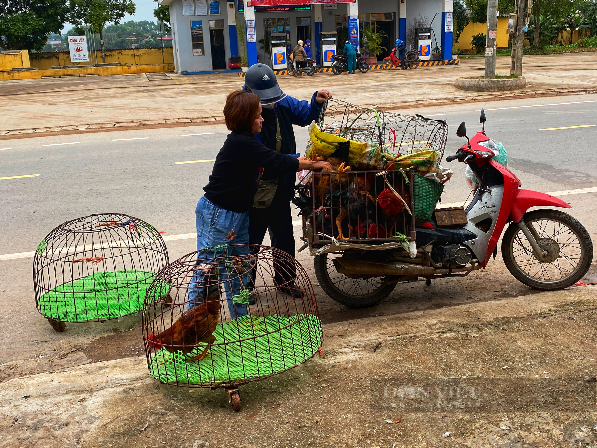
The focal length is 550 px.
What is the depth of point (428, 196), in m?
3.557
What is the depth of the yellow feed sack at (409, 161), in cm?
350.6
